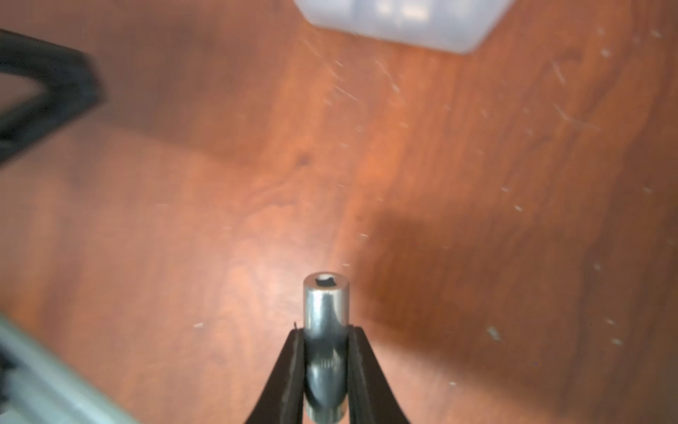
The distance from the camera to the point at (51, 377) comes out to 8in.
The distance from the camera to the point at (280, 200) comes out to 6in.
The distance from the camera to the point at (566, 192) comes out to 4in.
The distance from the camera to the point at (386, 35) comes out to 5in.
The distance from the camera to the point at (182, 28) comes out to 7in.
The distance from the camera to the point at (144, 31) comes out to 7in.
The point at (433, 354) sits 5in from the camera.
